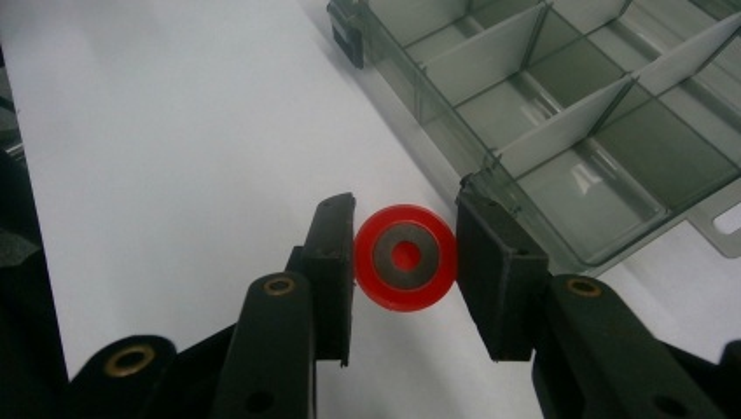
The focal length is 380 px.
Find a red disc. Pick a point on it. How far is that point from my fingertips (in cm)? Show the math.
Where the fingertips would meet: pixel (399, 231), depth ≈ 11.2 cm
Red disc: pixel (397, 299), depth ≈ 8.6 cm
Forward = object depth - fingertip depth = 8.6 - 11.2 = -2.6 cm
Right of the fingertips ≈ -0.3 cm
Down from the fingertips ≈ 1.4 cm
Distance = √(forward² + right² + down²) = √((-2.6)² + (-0.3)² + 1.4²) = 3.0 cm
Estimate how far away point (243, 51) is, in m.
0.222
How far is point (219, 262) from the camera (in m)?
0.174
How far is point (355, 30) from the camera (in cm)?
18.4
